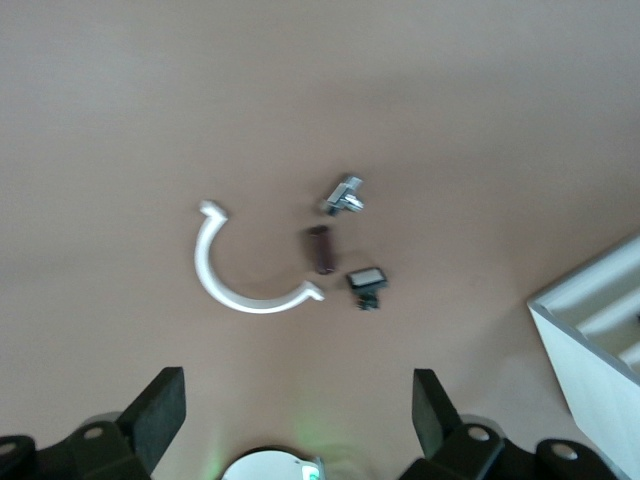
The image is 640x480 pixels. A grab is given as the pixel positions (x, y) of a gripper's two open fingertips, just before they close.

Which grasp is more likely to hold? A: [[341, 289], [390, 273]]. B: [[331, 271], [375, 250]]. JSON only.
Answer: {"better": "A", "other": "misses"}

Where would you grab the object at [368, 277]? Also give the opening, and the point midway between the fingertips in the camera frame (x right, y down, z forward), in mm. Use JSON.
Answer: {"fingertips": [[349, 300], [389, 276]], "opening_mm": 68, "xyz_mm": [67, 64, 563]}

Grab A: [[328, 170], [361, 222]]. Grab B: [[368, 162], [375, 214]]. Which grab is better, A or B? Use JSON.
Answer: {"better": "A", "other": "misses"}

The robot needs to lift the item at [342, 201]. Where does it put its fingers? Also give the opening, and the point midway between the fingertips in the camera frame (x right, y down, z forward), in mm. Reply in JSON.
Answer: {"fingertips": [[317, 213], [365, 174]], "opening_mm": 79, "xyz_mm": [23, -65, 501]}

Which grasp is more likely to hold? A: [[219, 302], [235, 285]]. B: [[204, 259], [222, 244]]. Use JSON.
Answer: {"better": "A", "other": "finger_hits_object"}

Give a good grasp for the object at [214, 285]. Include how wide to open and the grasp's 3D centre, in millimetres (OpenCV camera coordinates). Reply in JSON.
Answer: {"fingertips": [[214, 303], [235, 281]], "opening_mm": 45, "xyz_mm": [-133, 65, 525]}

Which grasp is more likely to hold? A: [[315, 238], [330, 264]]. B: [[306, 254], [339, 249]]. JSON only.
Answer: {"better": "B", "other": "too_narrow"}

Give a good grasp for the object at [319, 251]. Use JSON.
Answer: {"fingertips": [[305, 252], [340, 245]]}

